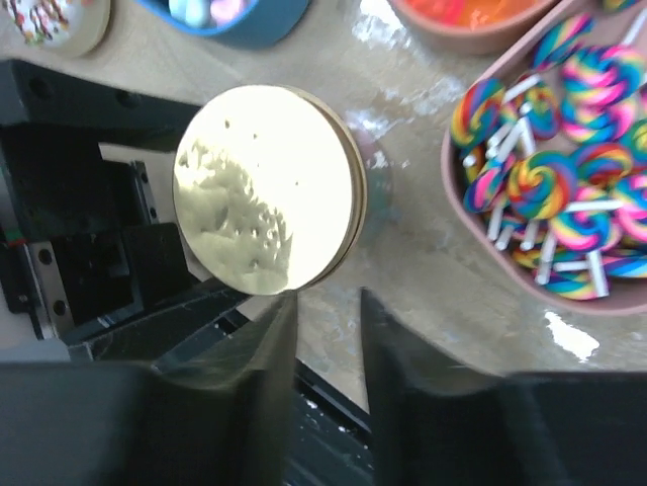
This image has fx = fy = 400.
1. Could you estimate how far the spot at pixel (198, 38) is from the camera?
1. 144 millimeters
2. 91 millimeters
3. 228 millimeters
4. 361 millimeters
3
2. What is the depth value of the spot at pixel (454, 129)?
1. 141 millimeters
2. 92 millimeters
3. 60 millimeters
1
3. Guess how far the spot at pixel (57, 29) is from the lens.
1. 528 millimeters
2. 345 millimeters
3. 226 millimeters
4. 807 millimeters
3
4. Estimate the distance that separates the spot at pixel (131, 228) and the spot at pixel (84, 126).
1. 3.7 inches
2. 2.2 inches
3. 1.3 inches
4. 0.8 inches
2
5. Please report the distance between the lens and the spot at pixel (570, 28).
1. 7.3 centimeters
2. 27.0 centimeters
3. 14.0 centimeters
3
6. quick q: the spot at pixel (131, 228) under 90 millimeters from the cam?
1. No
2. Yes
1
